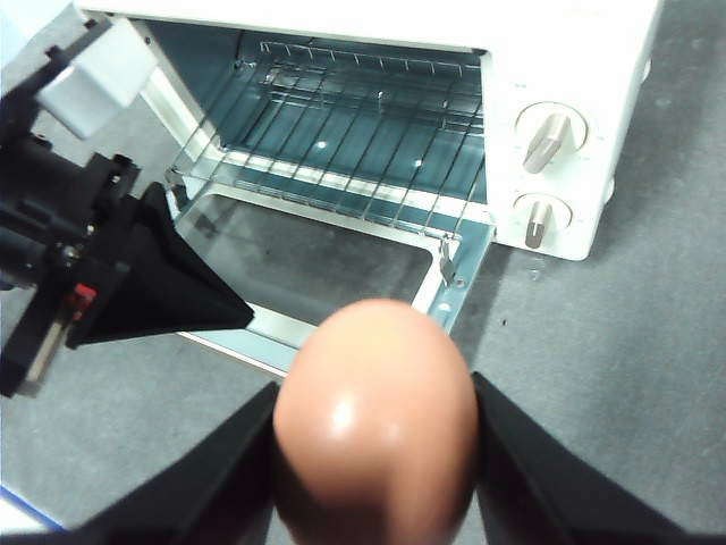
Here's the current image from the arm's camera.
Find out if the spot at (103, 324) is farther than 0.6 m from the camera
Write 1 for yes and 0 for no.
0
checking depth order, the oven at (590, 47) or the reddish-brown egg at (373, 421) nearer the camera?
Should be the reddish-brown egg.
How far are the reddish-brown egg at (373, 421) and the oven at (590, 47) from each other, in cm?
~21 cm
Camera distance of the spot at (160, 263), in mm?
Estimated at 256 mm.
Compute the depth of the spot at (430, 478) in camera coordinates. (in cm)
Roughly 9 cm from the viewpoint.
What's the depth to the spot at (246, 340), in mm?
414 mm.
